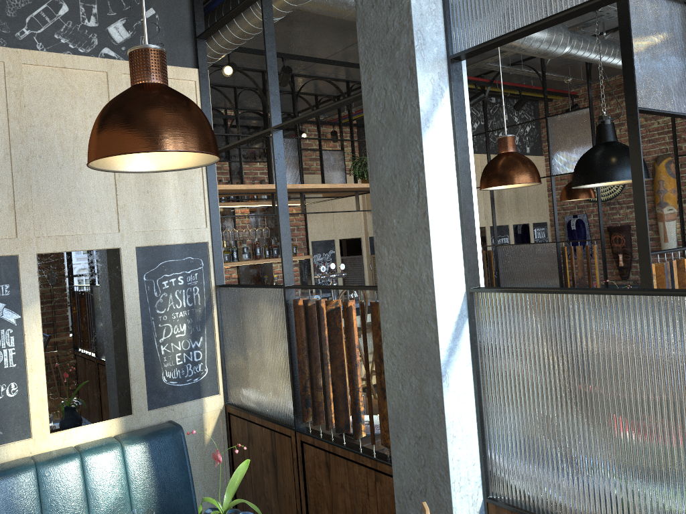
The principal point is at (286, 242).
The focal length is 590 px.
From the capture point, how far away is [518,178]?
352 centimetres

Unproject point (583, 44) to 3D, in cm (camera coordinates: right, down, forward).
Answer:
(236, -157, 469)

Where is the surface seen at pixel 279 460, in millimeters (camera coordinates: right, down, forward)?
(-29, 959, 2582)

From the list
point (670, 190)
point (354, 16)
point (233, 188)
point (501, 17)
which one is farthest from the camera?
point (670, 190)

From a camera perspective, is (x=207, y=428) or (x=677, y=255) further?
(x=677, y=255)

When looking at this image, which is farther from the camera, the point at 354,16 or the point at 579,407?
the point at 354,16

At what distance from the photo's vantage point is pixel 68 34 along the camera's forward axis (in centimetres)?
266

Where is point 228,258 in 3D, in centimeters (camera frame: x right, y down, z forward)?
(-68, 20, 686)

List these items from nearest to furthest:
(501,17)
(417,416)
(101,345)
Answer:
(501,17), (417,416), (101,345)

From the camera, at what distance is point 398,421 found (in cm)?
176

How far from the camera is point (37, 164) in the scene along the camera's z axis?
254 centimetres

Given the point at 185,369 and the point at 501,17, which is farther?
the point at 185,369

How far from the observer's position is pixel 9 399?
95.6 inches

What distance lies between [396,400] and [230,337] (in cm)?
129

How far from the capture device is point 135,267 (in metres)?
2.75

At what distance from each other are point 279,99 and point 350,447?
142cm

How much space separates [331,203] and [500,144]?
4335 millimetres

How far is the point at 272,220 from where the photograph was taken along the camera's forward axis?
7415 millimetres

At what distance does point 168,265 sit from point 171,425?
744mm

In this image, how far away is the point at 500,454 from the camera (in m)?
1.64

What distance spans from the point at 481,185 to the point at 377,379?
206 centimetres

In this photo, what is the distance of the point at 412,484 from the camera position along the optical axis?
5.66 ft

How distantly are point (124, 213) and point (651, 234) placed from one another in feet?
21.1
